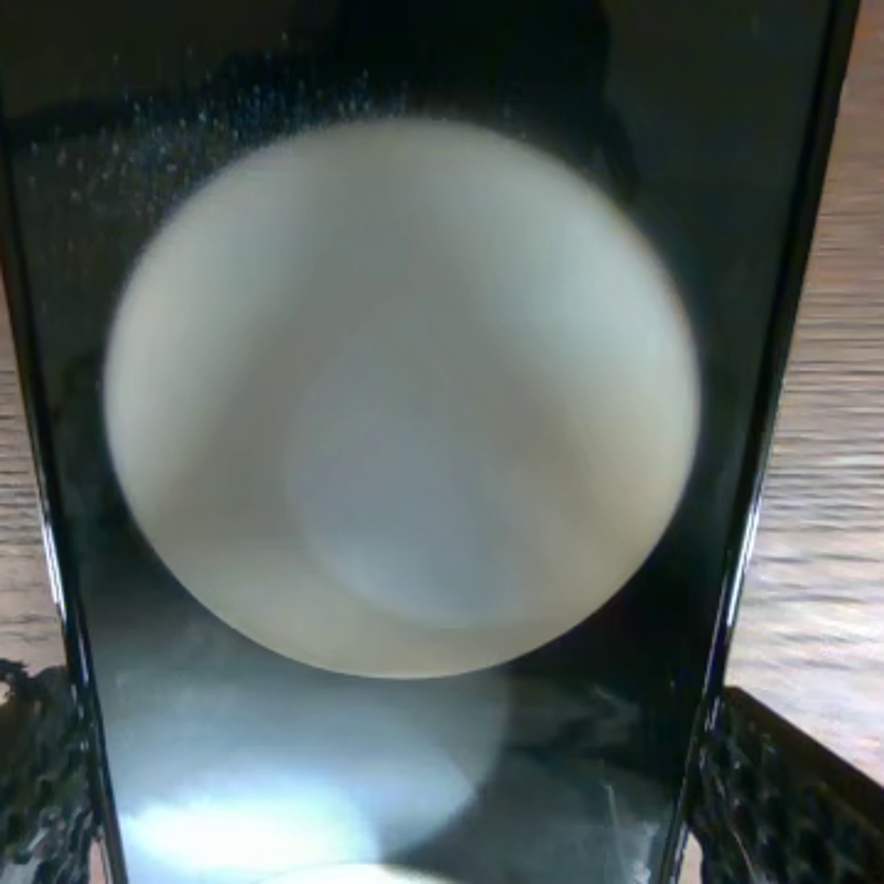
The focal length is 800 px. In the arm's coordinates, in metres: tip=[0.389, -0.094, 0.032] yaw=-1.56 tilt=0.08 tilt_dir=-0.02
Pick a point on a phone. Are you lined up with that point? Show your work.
Phone: at (492, 774)
Going straight down, the gripper lands at: (400, 725)
Gap right in the image ≈ 0.011 m
Gap up in the image ≈ -0.003 m
Image right, in the arm's axes = (cos(yaw), sin(yaw)) = (cos(-1.56), sin(-1.56)) = (0.011, -1.000)
Image up, in the arm's axes = (-sin(yaw), cos(yaw)) = (1.000, 0.011)
Move = gap right × image right + gap up × image up = 0.011 × (0.011, -1.000) + (-0.003) × (1.000, 0.011) = (-0.003, -0.011) m
Target = tip + move = (0.389, -0.094) + (-0.003, -0.011) = (0.386, -0.105) m
Distance to move = √((-0.003)² + (-0.011)²) = 0.011 m
Lined up (within 0.02 m)? 0.011 < 0.02, so yes
